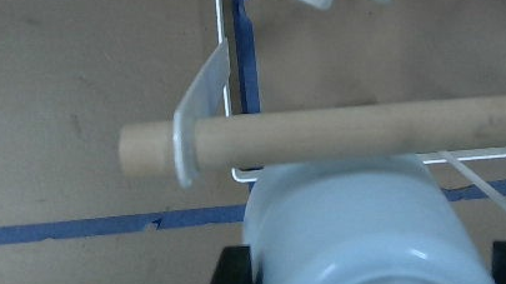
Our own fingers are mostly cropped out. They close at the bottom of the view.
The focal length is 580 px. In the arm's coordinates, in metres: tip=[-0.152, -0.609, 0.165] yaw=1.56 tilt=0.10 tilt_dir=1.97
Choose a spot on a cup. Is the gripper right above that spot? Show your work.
Cup: at (362, 263)
Where the gripper would land: (370, 270)
Error right in the picture ~ -0.005 m
Error up in the picture ~ 0.013 m
Picture right, in the arm's axes = (cos(yaw), sin(yaw)) = (cos(1.56), sin(1.56)) = (0.011, 1.000)
Picture up, in the arm's axes = (-sin(yaw), cos(yaw)) = (-1.000, 0.011)
Move = error right * picture right + error up * picture up = -0.005 * (0.011, 1.000) + 0.013 * (-1.000, 0.011) = (-0.013, -0.005) m
Goal = tip + move = (-0.152, -0.609) + (-0.013, -0.005) = (-0.165, -0.614) m
Length of the move = sqrt((-0.013)**2 + (-0.005)**2) = 0.014 m
Lined up (within 0.02 m)? 0.014 < 0.02, so yes
